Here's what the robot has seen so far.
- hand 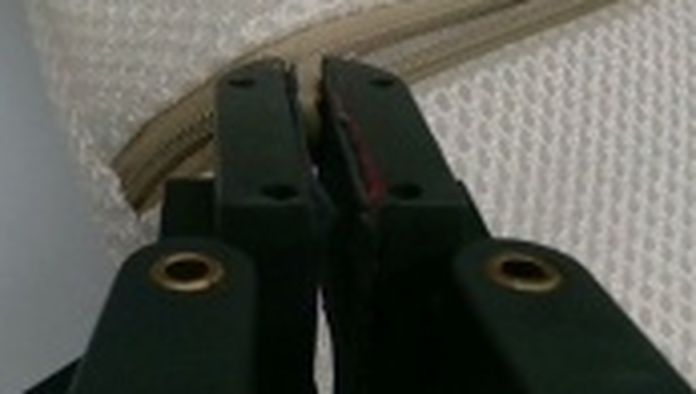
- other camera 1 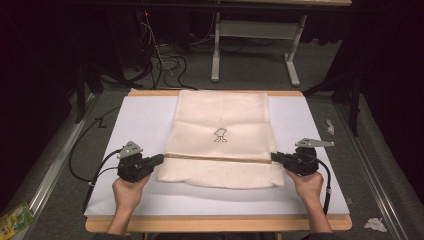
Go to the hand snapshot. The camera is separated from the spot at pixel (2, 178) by 7.6 inches.
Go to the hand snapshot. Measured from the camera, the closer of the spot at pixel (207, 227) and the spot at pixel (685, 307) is the spot at pixel (207, 227).
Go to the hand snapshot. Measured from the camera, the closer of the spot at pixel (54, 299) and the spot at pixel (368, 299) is the spot at pixel (368, 299).
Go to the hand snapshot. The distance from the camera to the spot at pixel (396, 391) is 3.3 inches.
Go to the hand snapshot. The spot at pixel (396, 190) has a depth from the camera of 3.3 inches.
